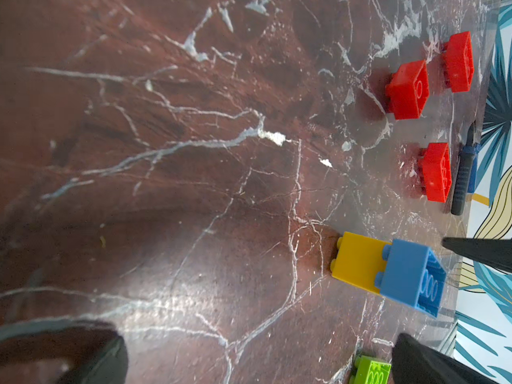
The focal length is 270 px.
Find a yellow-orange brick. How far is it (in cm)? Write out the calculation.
Pixel: (359, 261)
Edges: (353, 285), (365, 236)
Span in pixels = √((365 - 353)² + (285 - 236)²) = 50 px
Real span ≈ 3.2 cm
Depth = focal length · real span / span in pixels = 270 · 3.2 / 50 = 17.3 cm
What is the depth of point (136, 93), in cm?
9.2
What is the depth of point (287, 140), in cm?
14.9
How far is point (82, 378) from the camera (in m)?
0.07
